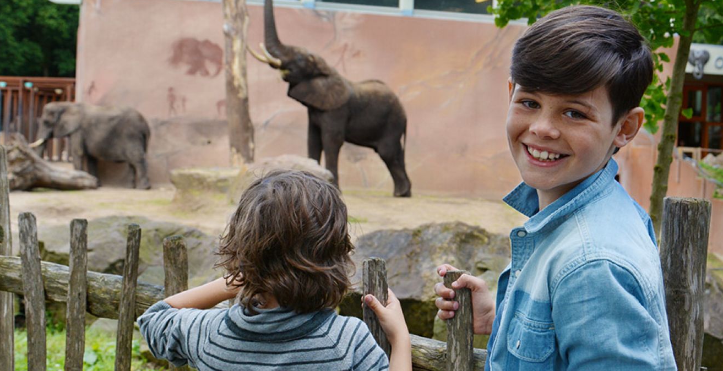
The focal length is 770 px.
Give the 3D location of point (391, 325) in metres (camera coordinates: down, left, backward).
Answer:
(0.33, -0.07, -1.83)

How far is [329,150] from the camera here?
9543 mm

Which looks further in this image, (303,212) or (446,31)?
(446,31)

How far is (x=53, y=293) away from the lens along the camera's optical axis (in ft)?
9.15

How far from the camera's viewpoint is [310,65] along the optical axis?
9330mm

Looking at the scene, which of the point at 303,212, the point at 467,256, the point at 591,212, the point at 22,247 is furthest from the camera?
the point at 467,256

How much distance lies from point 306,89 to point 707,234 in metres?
7.84

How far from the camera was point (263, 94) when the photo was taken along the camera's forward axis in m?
12.3

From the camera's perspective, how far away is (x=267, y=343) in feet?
5.17

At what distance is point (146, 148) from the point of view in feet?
37.7

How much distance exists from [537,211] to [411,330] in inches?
130

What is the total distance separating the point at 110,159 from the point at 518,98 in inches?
413

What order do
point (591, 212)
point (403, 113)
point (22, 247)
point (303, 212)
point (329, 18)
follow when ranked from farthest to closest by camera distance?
point (329, 18), point (403, 113), point (22, 247), point (303, 212), point (591, 212)

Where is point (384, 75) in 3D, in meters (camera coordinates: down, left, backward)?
(-1.80, -0.37, -12.68)

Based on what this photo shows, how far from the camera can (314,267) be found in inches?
60.6

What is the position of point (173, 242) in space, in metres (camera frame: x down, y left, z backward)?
(0.17, 0.55, -2.30)

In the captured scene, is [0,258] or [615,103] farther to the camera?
[0,258]

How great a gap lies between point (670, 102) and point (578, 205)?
3454 mm

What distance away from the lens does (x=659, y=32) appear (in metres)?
4.00

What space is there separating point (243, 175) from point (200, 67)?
505cm

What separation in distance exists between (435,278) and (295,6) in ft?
29.2

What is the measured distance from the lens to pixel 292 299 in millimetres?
1550

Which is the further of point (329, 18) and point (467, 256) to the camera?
point (329, 18)
